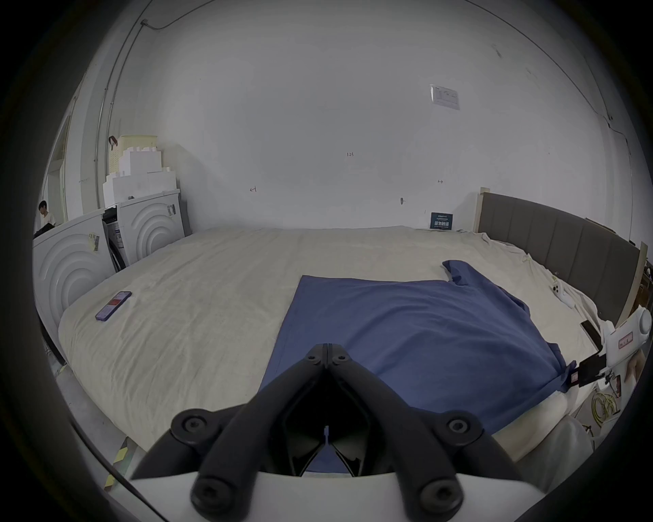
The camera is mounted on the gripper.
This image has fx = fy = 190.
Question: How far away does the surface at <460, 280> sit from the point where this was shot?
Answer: 473mm

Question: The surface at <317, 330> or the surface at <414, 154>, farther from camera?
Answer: The surface at <414, 154>

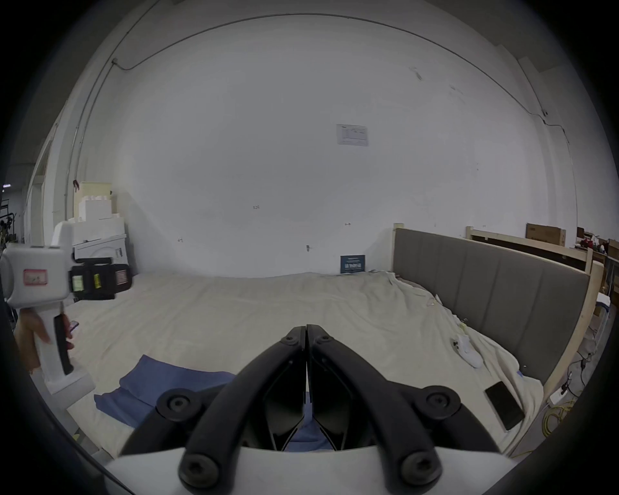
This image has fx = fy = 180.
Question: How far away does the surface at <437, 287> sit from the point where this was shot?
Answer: 657mm

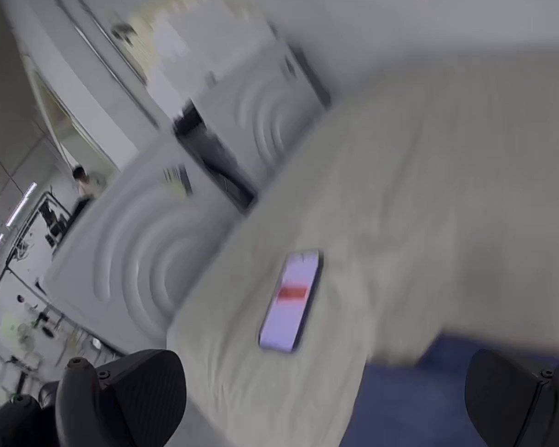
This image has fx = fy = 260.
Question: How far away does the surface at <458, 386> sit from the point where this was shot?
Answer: 196mm

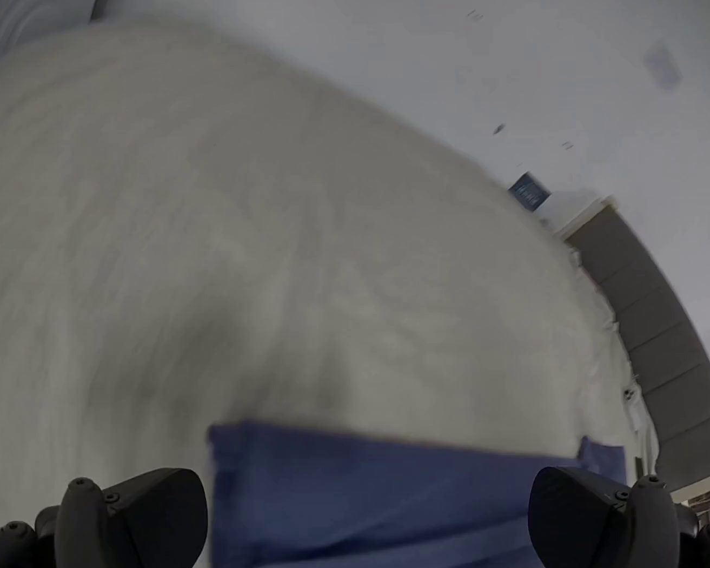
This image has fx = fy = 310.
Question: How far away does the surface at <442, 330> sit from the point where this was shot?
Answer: 349mm

